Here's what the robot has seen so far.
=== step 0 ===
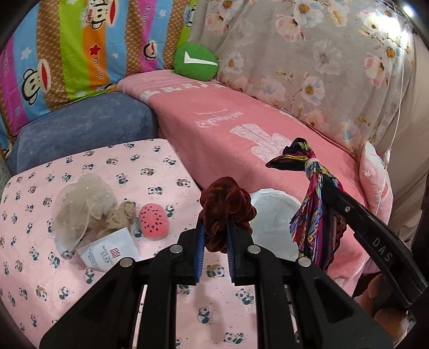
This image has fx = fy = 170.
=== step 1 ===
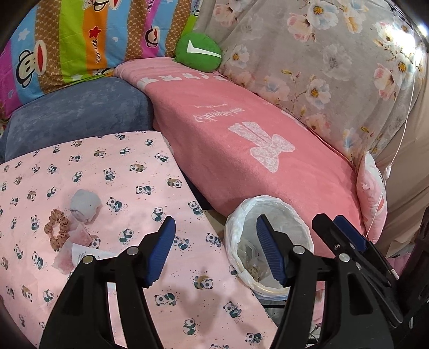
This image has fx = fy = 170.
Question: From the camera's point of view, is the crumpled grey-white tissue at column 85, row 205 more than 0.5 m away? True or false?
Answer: false

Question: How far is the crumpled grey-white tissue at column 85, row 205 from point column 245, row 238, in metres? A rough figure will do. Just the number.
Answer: 0.49

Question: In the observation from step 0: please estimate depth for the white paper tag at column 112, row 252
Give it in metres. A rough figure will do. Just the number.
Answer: 0.22

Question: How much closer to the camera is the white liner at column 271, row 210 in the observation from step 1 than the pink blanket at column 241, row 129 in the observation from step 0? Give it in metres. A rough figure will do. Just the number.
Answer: 0.18

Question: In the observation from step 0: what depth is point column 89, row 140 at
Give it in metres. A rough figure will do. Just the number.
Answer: 0.50

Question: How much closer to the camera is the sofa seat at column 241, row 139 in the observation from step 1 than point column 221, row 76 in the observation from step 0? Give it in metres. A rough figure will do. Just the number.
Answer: 0.60

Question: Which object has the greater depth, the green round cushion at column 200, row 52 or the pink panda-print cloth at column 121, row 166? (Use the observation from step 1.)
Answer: green round cushion

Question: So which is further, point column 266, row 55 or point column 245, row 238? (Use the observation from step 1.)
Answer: point column 266, row 55

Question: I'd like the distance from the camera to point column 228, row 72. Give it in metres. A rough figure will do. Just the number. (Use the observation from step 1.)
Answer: 1.05

